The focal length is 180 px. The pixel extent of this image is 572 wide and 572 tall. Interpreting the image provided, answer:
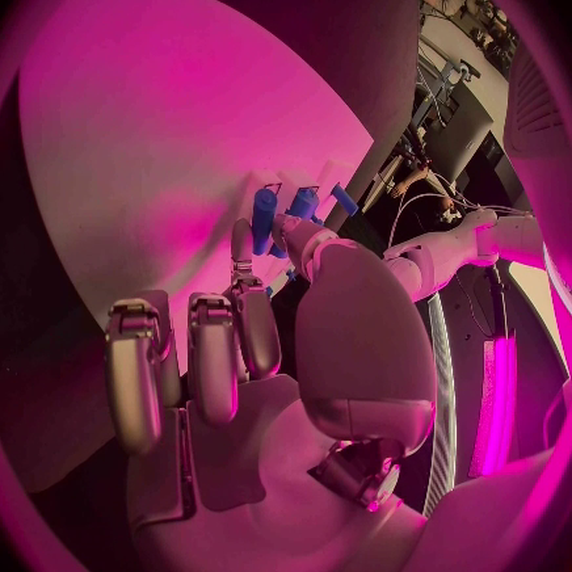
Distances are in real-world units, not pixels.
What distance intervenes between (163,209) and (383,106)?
0.328 meters

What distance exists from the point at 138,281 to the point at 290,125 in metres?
0.125

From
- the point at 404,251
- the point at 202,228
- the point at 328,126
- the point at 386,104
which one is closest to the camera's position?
the point at 202,228

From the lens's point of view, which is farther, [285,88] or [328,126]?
[328,126]

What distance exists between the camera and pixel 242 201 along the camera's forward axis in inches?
4.60

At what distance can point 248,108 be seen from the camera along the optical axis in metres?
0.069

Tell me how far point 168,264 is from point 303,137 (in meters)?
0.123

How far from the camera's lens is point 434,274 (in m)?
0.307

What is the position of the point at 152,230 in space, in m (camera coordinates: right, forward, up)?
(-0.067, 0.072, 0.022)

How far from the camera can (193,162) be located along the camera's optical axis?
67 millimetres

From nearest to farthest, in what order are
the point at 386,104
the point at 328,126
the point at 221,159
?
the point at 221,159 → the point at 328,126 → the point at 386,104

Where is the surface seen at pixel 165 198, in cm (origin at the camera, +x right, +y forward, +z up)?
(-5.7, 6.8, 3.3)

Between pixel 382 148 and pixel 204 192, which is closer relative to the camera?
pixel 204 192

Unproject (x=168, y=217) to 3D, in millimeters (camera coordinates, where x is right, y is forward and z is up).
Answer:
(-60, 75, 28)

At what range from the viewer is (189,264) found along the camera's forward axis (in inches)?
4.51

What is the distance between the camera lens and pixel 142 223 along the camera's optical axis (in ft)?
0.211

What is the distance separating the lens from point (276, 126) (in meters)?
0.092

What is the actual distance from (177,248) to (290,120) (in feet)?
0.323

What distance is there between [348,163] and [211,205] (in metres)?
0.224

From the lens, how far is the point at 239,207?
4.71 inches

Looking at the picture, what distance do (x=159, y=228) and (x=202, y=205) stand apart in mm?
27

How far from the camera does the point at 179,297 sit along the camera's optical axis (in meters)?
0.128

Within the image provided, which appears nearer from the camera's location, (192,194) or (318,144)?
(192,194)
